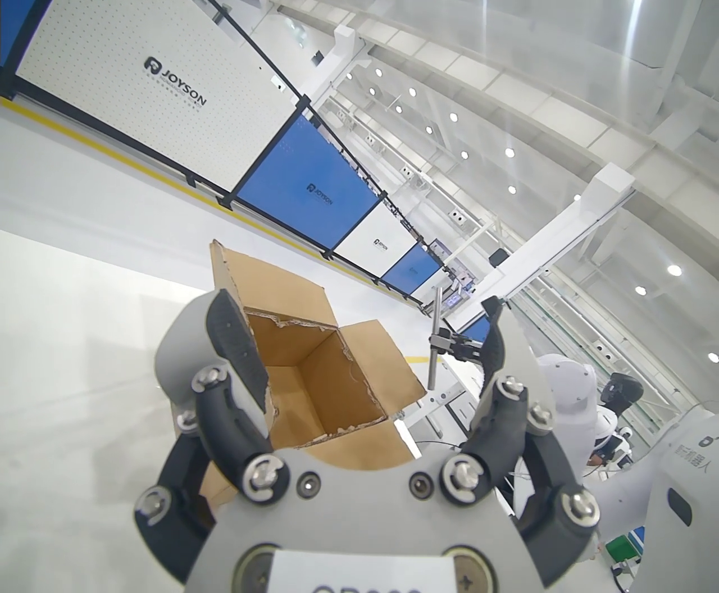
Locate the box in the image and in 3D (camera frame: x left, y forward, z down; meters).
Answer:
(314, 359), at (0.121, 0.644, 0.152)

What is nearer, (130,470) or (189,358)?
(189,358)

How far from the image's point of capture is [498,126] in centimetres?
517.9

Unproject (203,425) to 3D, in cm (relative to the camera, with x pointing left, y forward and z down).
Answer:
(4.4, 7.1, 3.5)

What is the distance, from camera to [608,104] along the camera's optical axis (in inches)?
142.02

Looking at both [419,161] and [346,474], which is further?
[419,161]

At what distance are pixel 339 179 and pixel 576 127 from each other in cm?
411.0

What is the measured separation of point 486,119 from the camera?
525.1 centimetres

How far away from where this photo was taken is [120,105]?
156.0 cm

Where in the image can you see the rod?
(437, 314)

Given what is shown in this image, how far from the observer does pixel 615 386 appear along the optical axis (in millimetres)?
1575

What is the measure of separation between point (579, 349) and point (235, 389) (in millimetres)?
7778

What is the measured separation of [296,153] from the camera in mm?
2394

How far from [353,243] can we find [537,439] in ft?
12.12

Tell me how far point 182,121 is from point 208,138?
0.643 feet

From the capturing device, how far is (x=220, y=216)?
2.19m

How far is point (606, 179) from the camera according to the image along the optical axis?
3.54m

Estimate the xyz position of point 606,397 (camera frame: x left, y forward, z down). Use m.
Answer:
(-1.527, 1.603, 0.643)

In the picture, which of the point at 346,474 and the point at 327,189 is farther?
the point at 327,189
